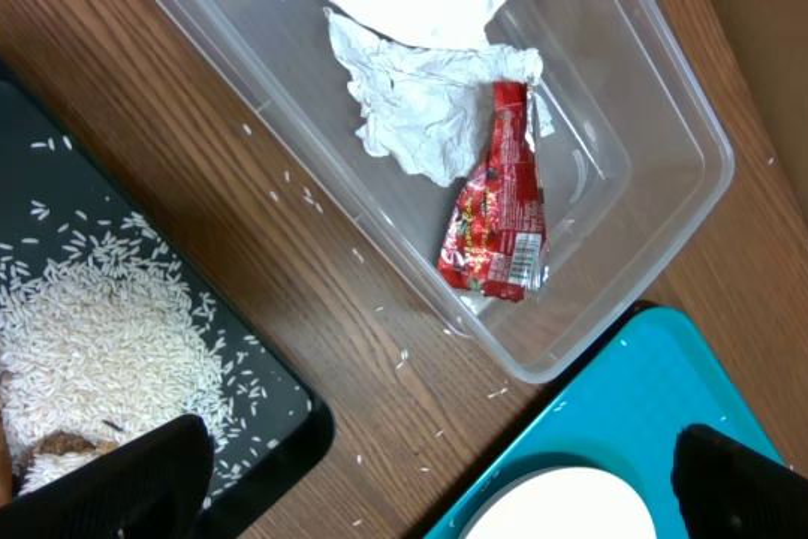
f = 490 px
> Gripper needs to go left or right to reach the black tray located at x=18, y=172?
For the black tray located at x=18, y=172, it's left.
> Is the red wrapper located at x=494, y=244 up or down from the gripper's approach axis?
It's down in the gripper's frame.
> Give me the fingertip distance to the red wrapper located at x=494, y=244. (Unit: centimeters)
approx 22.7cm
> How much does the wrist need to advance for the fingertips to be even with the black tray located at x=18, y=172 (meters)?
Roughly 0.170m.
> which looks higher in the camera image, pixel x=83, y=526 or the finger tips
The finger tips are higher in the camera image.
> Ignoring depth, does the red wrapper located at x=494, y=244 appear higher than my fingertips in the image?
Yes.
